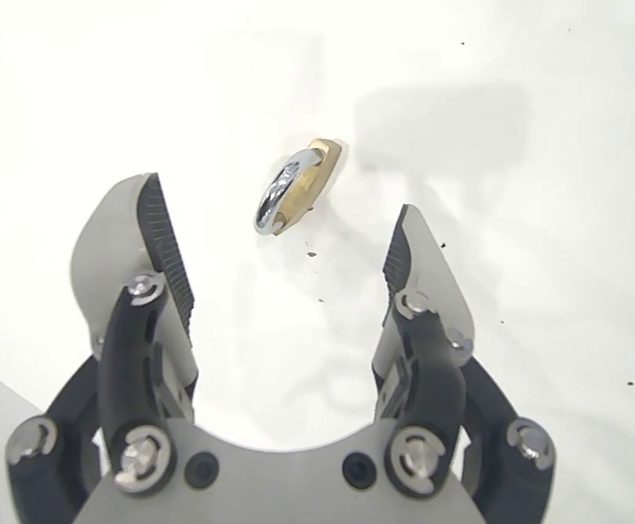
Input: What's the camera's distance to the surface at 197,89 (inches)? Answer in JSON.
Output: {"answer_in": 7.2}
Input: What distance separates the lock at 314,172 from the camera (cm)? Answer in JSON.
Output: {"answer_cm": 15.4}
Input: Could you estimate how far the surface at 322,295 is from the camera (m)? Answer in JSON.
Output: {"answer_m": 0.204}
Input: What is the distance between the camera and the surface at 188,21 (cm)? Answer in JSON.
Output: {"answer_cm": 17.2}
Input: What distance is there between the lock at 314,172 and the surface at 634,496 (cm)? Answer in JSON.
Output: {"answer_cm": 23.2}
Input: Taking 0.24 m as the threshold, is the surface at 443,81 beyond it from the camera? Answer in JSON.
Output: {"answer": false}
